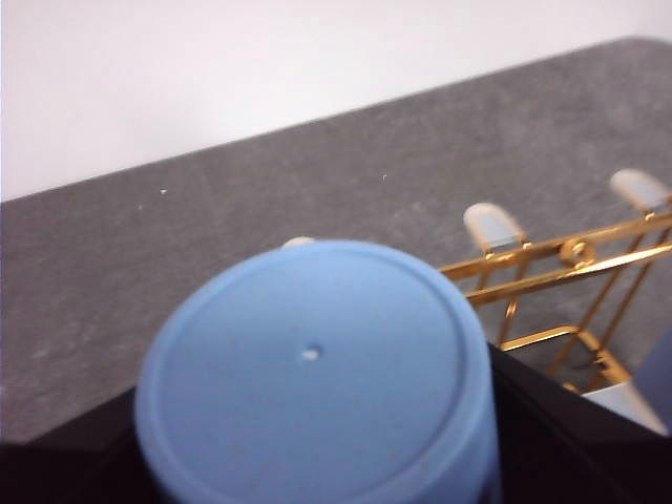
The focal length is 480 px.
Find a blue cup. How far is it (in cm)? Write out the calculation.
Pixel: (320, 375)
Edge pixels: (141, 372), (489, 372)
Size in pixels = 489 - 141 = 348 px
True size ~ 6.1 cm
Distance = focal length * true size / size in pixels = 480 * 6.1 / 348 = 8.4 cm
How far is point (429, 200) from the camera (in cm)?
46.3
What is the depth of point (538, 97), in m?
0.60
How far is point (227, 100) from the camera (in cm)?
50.9
